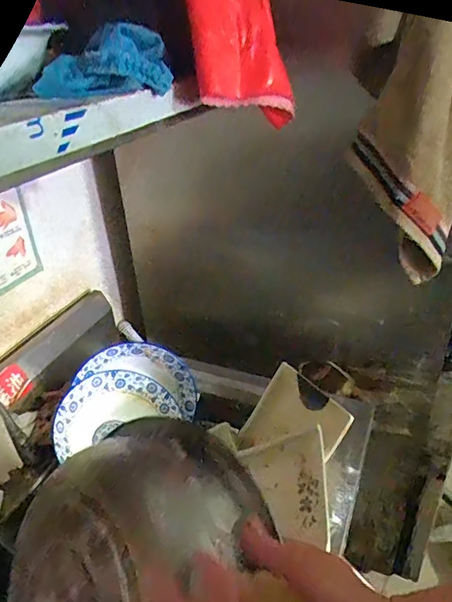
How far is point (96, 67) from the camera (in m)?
0.424
